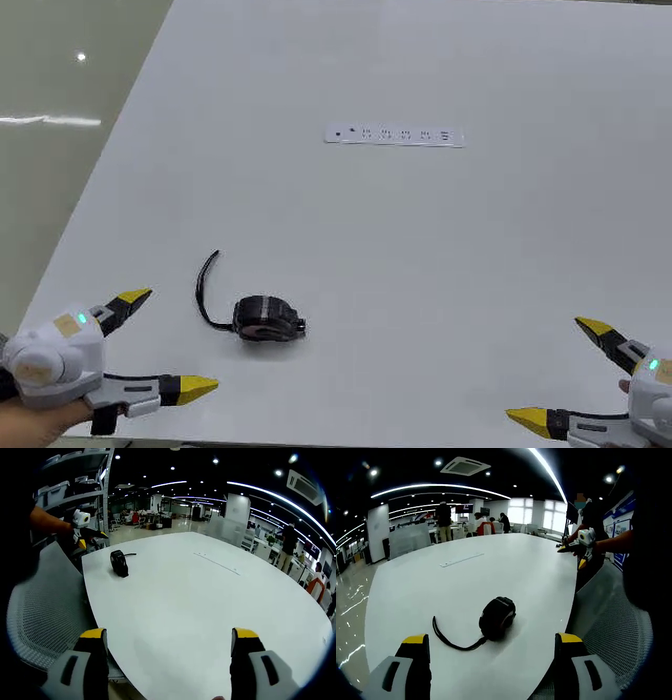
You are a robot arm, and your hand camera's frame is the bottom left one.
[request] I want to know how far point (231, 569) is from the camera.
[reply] 52.5 centimetres.
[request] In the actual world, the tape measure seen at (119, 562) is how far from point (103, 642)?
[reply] 34.2 centimetres.
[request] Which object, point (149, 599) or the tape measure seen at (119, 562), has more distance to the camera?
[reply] The tape measure seen at (119, 562).
